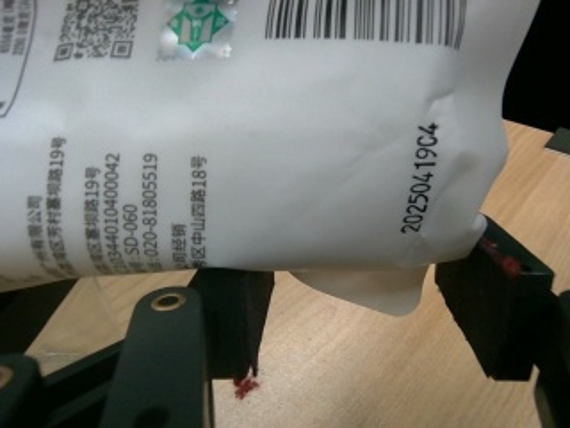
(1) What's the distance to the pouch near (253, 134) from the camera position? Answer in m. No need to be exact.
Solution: Roughly 0.06 meters.
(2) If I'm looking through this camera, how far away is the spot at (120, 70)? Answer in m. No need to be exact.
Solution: Roughly 0.06 meters.
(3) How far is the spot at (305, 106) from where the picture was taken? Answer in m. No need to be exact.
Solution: Roughly 0.05 meters.
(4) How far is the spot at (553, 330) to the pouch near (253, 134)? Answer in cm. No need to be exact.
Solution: Roughly 6 centimeters.
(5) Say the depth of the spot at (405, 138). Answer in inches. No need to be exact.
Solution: Roughly 2 inches.
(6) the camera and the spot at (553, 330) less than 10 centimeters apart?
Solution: Yes.
